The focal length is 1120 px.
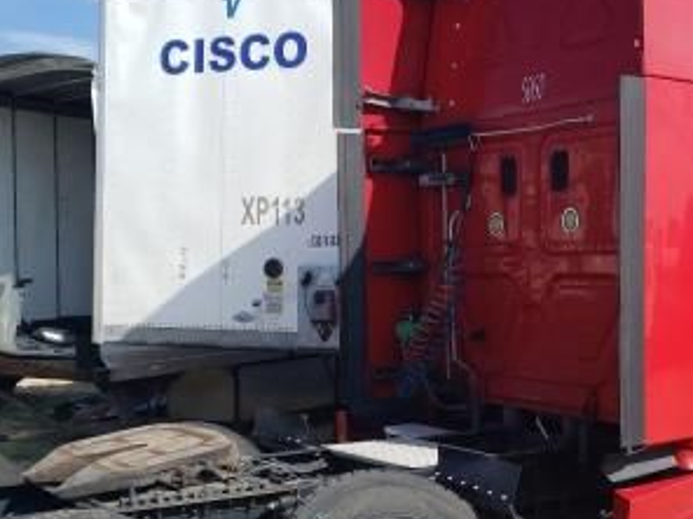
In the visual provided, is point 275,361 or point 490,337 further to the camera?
point 275,361

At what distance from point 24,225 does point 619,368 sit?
25.2 feet

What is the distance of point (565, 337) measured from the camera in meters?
5.27

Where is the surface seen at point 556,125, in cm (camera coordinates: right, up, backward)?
(101, 65, -534)

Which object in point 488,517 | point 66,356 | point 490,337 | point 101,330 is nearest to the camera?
point 488,517

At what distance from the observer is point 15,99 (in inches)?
433

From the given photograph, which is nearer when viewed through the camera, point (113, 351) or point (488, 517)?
point (488, 517)

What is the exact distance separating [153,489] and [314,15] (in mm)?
2855

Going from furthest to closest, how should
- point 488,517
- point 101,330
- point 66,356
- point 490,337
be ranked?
point 66,356
point 101,330
point 490,337
point 488,517

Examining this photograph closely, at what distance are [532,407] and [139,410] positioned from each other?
11.2ft

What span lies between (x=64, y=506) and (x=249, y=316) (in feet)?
6.10

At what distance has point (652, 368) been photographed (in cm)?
457

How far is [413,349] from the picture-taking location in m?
6.06

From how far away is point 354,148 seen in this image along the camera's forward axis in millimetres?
6151

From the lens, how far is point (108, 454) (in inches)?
195

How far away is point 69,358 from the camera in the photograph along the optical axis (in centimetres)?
959

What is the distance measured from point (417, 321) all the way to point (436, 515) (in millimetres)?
1899

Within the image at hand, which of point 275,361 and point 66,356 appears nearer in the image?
point 275,361

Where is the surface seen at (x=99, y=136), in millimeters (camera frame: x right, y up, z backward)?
(-1481, 739, -7084)

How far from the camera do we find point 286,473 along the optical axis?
197 inches

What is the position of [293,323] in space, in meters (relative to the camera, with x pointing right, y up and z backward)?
(-0.29, -0.37, -6.39)

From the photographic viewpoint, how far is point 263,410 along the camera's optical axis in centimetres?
694

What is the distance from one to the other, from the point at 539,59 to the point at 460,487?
2.14 metres
